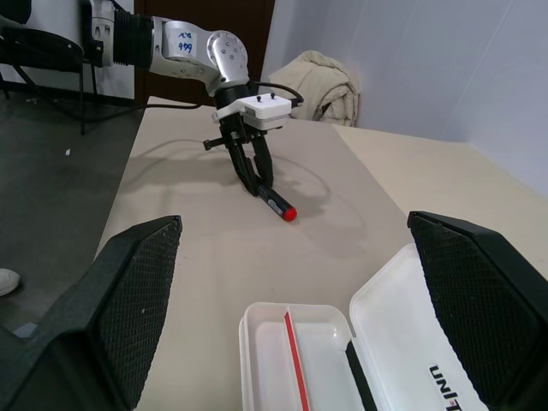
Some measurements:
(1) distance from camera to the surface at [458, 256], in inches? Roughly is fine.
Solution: 3 in.
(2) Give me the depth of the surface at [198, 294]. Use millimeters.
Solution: 295 mm.
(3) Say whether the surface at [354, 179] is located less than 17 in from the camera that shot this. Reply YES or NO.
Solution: NO.
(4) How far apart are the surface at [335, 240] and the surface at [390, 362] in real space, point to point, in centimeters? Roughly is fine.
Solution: 17 cm.
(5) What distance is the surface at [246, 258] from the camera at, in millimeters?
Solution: 345 mm.
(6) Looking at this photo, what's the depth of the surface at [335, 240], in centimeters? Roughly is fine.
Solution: 40 cm.
